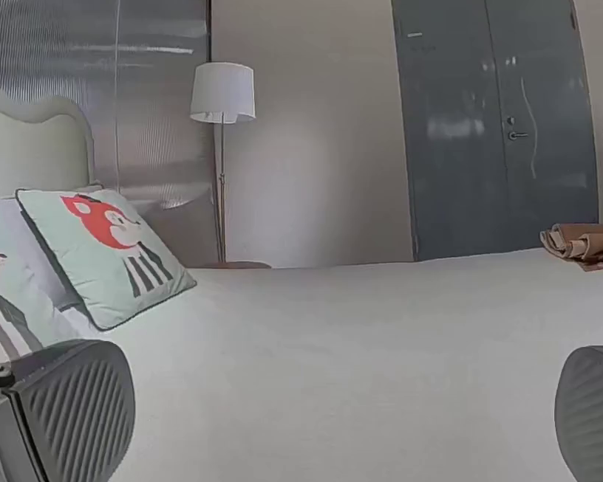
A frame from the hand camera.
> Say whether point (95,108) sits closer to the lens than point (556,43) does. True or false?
true
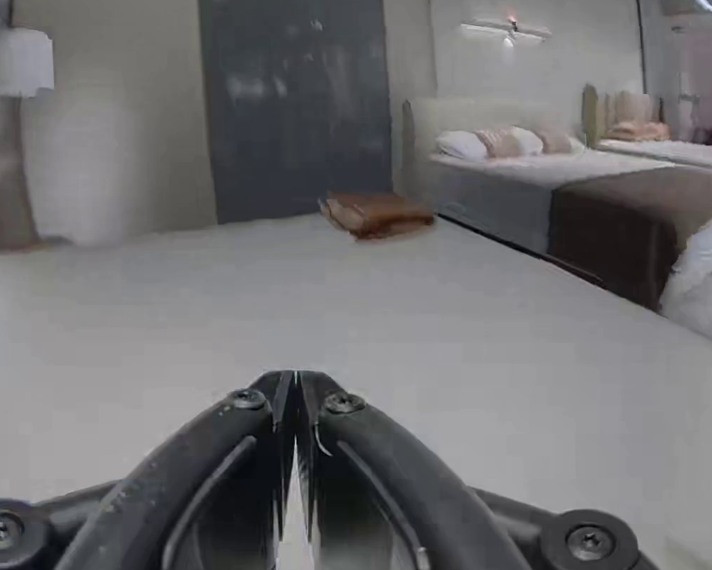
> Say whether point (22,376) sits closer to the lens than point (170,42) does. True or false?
true
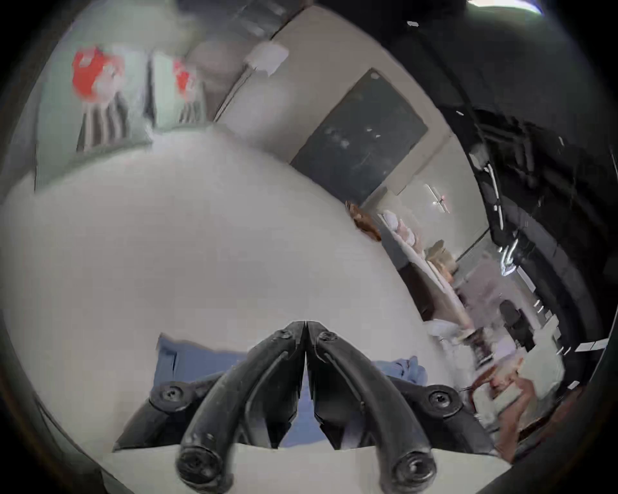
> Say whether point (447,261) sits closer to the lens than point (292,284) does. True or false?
false
